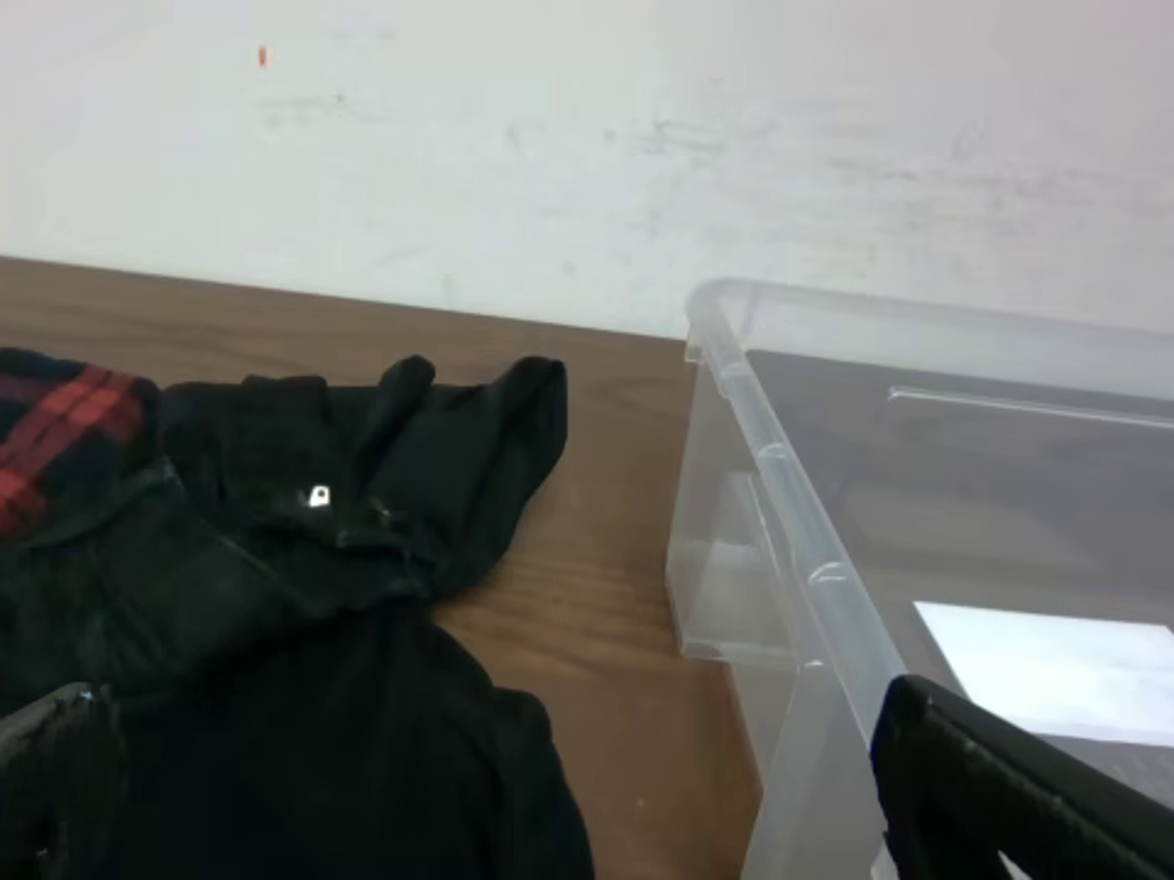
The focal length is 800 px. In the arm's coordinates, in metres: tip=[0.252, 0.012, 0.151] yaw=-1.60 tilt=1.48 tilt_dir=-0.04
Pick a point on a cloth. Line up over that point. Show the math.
Cloth: pixel (211, 561)
Going straight down, the gripper lands: below the image
Offset right in the image ≈ -0.075 m
Offset up in the image ≈ 0.137 m
Image right, in the arm's axes = (cos(yaw), sin(yaw)) = (cos(-1.60), sin(-1.60)) = (-0.029, -1.000)
Image up, in the arm's axes = (-sin(yaw), cos(yaw)) = (1.000, -0.029)
Move = offset right × image right + offset up × image up = -0.075 × (-0.029, -1.000) + 0.137 × (1.000, -0.029) = (0.139, 0.071) m
Goal = tip + move = (0.252, 0.012) + (0.139, 0.071) = (0.391, 0.083) m
Length of the move = √(0.139² + 0.071²) = 0.156 m
Lined up before the move (within 0.02 m)? 0.156 ≥ 0.02, so no
